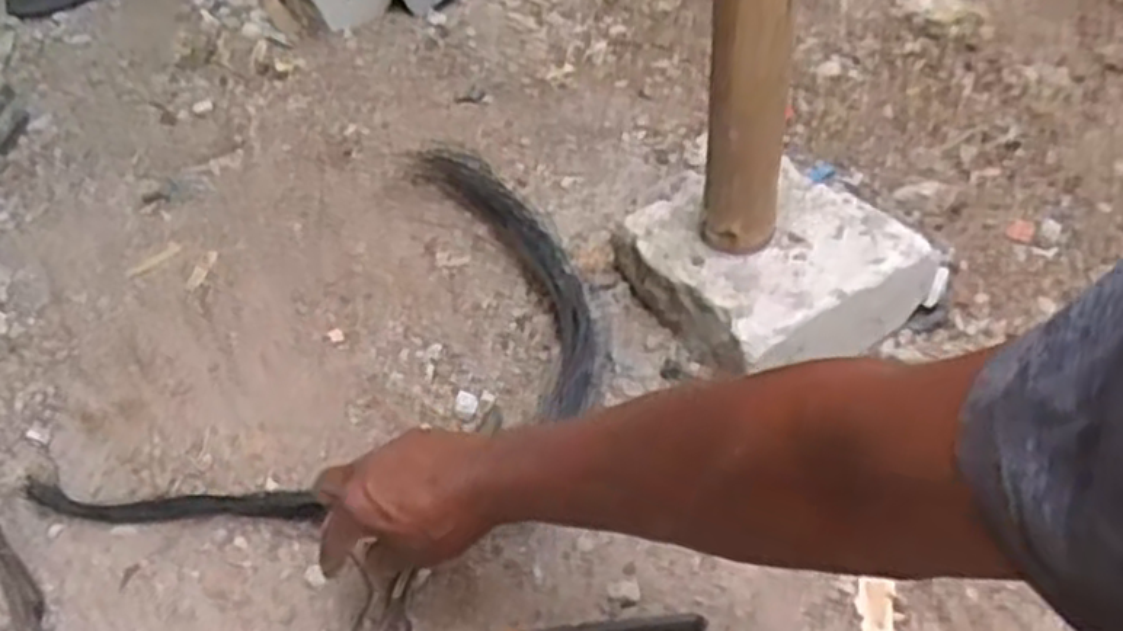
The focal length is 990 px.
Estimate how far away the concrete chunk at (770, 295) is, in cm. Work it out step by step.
Edges: (634, 293), (931, 244)
Real size ≈ 25.0 cm
Size in the image = √((931 − 634)² + (293 − 244)²) = 301 px
Depth = focal length × real size / size in the image = 990 × 25.0 / 301 = 82.2 cm
